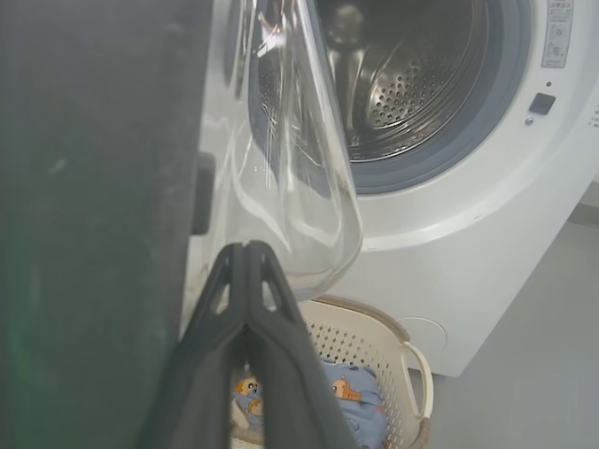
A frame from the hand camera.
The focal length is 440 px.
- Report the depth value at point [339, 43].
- The depth is 49.7 cm.
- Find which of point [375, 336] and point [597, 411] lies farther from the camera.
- The more distant is point [597, 411].
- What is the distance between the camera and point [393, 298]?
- Maybe 63.7 cm.
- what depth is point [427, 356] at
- It's 69.4 cm away.
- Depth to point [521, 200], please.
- Approximately 54.8 cm.
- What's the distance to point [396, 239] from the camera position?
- About 59.5 cm from the camera.
